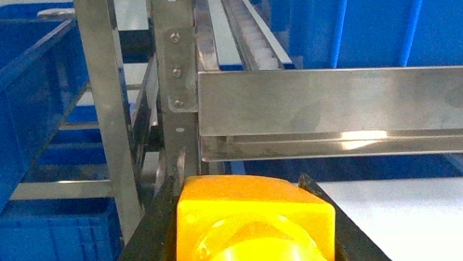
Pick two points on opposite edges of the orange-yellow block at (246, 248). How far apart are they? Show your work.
Physical size ≈ 3.1 cm
Edge pixels: (177, 248), (334, 248)
Size in the image = 334 − 177 = 157 px
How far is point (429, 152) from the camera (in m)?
0.397
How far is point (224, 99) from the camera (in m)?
0.356
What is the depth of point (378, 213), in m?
0.430
